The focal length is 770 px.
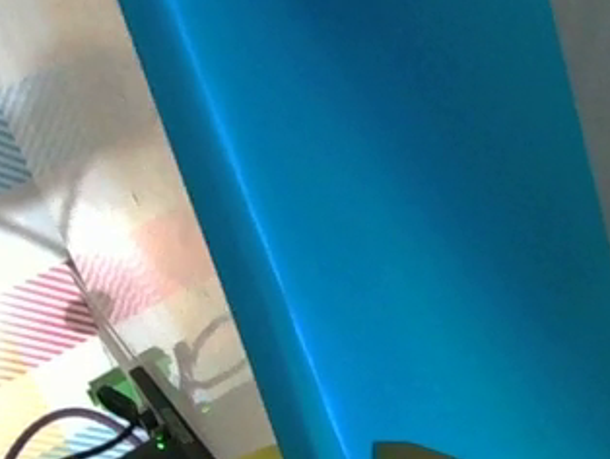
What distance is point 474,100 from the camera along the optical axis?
0.250ft

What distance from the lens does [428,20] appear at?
0.075 metres

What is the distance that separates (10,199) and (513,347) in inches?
26.84

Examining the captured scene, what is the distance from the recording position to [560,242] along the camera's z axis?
78mm

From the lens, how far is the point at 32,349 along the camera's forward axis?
0.748 metres

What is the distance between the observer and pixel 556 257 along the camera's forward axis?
0.260 ft

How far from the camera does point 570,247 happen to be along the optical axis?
0.078 metres

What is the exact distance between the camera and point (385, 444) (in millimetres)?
90

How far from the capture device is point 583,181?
2.91 inches

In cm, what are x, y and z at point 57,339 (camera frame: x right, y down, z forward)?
(-24.2, 10.7, 75.7)

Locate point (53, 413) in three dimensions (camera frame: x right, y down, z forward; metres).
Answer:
(-0.244, 0.178, 0.754)

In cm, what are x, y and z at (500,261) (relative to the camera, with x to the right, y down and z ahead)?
(2.1, 0.3, 8.3)

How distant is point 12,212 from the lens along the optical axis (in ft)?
2.313

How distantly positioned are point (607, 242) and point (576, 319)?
0.034 ft
